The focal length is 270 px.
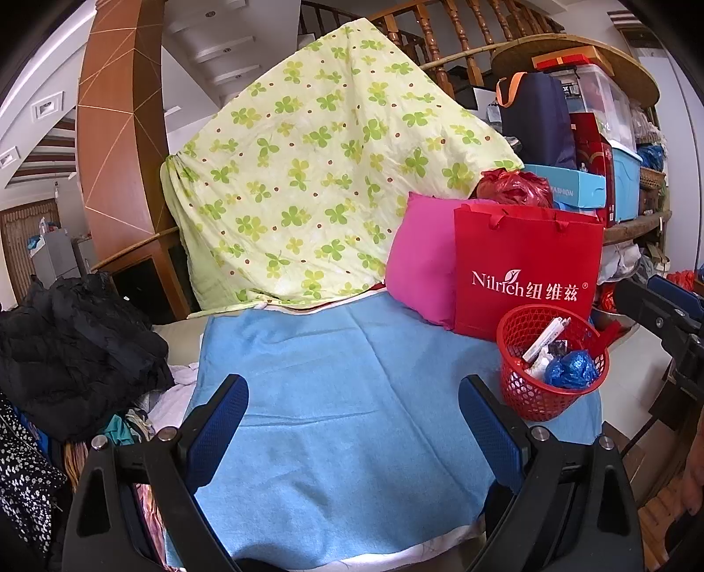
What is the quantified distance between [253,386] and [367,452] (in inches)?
14.12

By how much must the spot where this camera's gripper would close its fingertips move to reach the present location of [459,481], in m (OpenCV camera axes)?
(0.170, 0.246, 0.200)

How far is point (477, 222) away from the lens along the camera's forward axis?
1.629ft

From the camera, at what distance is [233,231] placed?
1071 millimetres

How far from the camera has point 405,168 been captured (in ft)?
2.91

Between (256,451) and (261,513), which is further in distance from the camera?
(256,451)

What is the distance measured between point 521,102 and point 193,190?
4.406 feet

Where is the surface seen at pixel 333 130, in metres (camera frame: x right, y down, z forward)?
(-0.079, -0.776, 1.045)

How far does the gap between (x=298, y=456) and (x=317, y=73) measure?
146.8 centimetres

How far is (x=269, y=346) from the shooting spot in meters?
0.80

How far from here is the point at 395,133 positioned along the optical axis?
2.763ft

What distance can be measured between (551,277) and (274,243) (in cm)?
103.5

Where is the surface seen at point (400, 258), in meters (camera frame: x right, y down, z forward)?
(0.155, -0.138, 0.840)

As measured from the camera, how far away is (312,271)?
1.11 metres

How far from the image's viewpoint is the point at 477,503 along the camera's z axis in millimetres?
286

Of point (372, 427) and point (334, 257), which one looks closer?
point (372, 427)

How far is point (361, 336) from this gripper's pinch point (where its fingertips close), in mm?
640

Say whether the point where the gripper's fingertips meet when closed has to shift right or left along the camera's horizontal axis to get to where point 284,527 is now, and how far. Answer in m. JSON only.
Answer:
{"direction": "left", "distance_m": 0.107}

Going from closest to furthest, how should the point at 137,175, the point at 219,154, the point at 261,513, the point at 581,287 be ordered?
1. the point at 261,513
2. the point at 581,287
3. the point at 137,175
4. the point at 219,154

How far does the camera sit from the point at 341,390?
1.903 feet

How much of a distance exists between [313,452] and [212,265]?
1.00 meters

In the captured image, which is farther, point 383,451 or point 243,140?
point 243,140

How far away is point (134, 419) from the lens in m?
0.49

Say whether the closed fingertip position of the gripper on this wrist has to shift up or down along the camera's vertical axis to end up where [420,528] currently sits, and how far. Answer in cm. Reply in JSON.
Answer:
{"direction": "down", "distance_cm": 28.9}

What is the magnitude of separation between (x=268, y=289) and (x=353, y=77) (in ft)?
3.33

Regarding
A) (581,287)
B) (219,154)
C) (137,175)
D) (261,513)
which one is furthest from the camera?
(219,154)

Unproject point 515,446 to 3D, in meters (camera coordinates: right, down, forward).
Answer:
(0.051, 0.045, 0.063)
